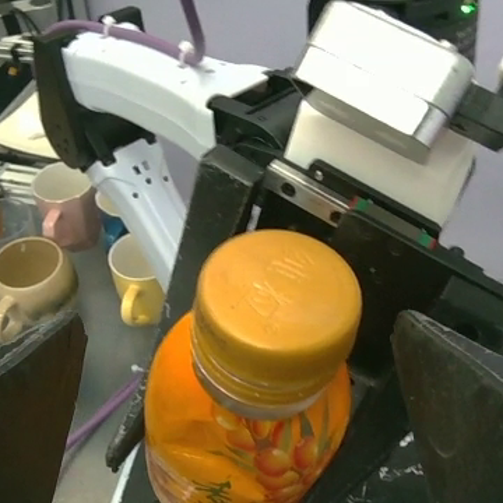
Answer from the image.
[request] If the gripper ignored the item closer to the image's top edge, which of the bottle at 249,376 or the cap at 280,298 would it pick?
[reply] The bottle
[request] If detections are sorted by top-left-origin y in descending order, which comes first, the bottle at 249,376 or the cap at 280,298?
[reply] The bottle
